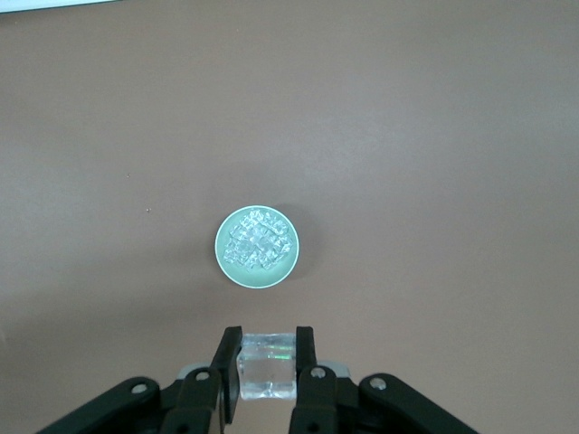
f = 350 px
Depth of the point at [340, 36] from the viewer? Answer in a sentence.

The point at [340, 36] is at a depth of 58.6 centimeters.

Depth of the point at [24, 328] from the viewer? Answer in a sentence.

The point at [24, 328] is at a depth of 61.9 centimeters.

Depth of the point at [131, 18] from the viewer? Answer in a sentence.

The point at [131, 18] is at a depth of 58.0 centimeters.

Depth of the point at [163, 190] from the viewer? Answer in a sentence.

The point at [163, 190] is at a depth of 60.3 centimeters.

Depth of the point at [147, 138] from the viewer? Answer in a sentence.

The point at [147, 138] is at a depth of 59.6 centimeters.

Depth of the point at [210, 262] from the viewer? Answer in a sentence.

The point at [210, 262] is at a depth of 61.3 centimeters.

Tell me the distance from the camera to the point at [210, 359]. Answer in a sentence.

The range from the camera to the point at [210, 359] is 62.7 centimeters.

